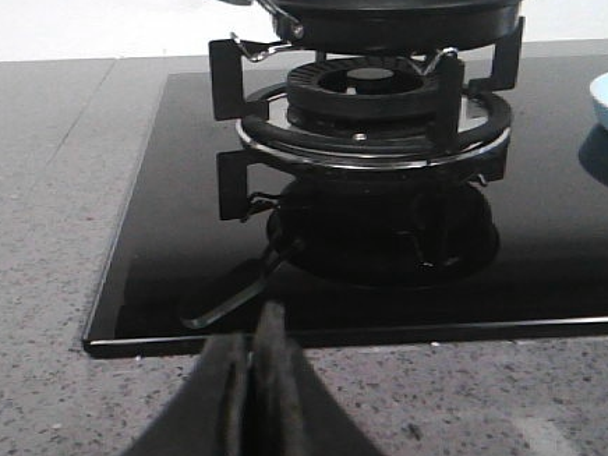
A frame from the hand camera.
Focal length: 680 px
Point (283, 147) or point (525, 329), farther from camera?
point (283, 147)

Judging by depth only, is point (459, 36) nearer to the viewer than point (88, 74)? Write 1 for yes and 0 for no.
1

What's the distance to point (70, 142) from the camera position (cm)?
about 45.7 centimeters

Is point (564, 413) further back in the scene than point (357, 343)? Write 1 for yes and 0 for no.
0

